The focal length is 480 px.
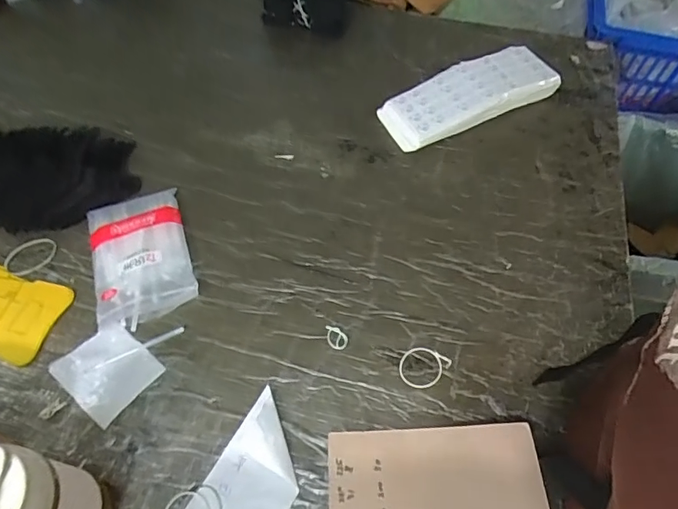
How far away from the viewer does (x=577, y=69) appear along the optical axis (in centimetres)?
77.1

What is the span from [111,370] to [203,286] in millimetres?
133

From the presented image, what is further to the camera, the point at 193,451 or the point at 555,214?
the point at 555,214

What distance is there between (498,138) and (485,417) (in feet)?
1.32

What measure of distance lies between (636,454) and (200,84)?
2.336ft

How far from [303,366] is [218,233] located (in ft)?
0.68

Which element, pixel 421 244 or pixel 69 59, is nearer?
pixel 421 244

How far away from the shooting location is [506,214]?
0.62 meters

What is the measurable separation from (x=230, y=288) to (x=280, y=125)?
0.868 ft

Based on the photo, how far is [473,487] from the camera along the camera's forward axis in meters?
0.45

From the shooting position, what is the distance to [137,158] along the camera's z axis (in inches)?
26.09

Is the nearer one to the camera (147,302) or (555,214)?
(147,302)

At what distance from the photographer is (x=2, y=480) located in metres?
0.33

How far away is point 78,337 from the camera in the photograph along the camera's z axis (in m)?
0.54

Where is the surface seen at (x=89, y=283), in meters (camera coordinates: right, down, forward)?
(-0.298, 0.034, 0.568)

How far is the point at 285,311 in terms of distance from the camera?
1.827 ft

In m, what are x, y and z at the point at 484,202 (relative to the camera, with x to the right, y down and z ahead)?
(0.194, -0.069, 0.632)

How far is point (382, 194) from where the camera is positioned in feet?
2.10

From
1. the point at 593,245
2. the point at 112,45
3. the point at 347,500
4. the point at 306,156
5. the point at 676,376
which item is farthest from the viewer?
the point at 112,45

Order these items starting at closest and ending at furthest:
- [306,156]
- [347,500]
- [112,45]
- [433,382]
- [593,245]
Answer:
[347,500] → [433,382] → [593,245] → [306,156] → [112,45]

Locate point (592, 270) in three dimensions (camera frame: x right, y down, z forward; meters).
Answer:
(0.307, 0.019, 0.577)

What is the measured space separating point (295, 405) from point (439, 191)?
1.110 ft

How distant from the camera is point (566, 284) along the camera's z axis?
1.858 feet
